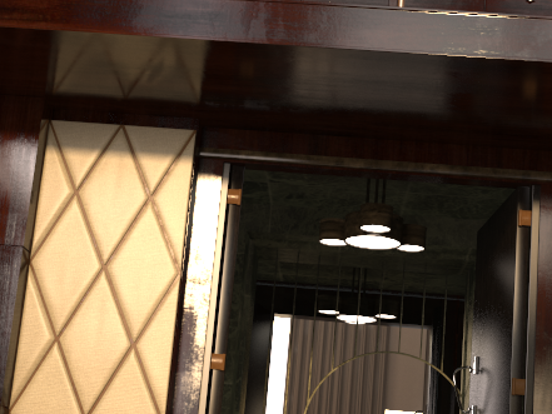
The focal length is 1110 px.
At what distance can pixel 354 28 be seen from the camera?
3.73 metres

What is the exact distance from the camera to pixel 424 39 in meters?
3.72

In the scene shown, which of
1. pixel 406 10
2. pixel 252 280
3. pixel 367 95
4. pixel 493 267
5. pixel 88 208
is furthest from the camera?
pixel 252 280

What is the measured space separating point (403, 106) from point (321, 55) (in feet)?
1.74

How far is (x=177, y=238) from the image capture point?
4329mm

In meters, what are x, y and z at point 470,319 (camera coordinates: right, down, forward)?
(1.05, 0.61, 6.03)

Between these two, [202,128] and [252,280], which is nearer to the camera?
[202,128]

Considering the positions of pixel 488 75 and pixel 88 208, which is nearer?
pixel 488 75

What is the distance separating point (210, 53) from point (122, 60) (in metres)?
0.35

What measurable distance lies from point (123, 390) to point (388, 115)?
146 centimetres

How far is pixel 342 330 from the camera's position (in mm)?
6135

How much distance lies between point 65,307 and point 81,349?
18cm

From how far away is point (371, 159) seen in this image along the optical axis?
4.50m

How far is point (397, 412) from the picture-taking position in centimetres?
601

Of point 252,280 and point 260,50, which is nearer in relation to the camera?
point 260,50

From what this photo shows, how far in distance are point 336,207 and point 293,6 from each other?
229 centimetres

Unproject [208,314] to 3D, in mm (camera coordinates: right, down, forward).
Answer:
(-269, 428, 4393)

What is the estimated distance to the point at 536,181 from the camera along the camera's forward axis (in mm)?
4477

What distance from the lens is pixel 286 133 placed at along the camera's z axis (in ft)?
15.0

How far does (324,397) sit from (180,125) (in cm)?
217

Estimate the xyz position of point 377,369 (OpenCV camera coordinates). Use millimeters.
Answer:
(556, 894, 6069)

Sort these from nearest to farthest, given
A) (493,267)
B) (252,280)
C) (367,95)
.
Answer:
1. (367,95)
2. (493,267)
3. (252,280)

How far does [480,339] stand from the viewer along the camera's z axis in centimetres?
494
